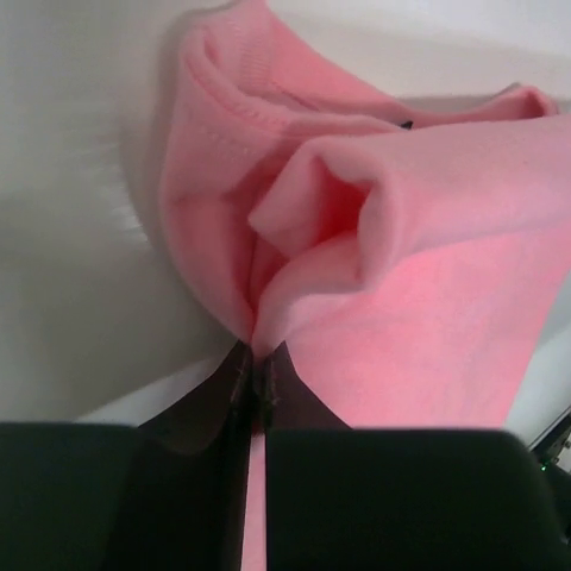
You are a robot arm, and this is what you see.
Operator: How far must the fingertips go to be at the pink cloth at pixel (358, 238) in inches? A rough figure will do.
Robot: 2 in.
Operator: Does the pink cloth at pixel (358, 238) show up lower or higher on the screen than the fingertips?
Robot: Higher.
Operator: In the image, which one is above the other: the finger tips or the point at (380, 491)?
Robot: The finger tips.
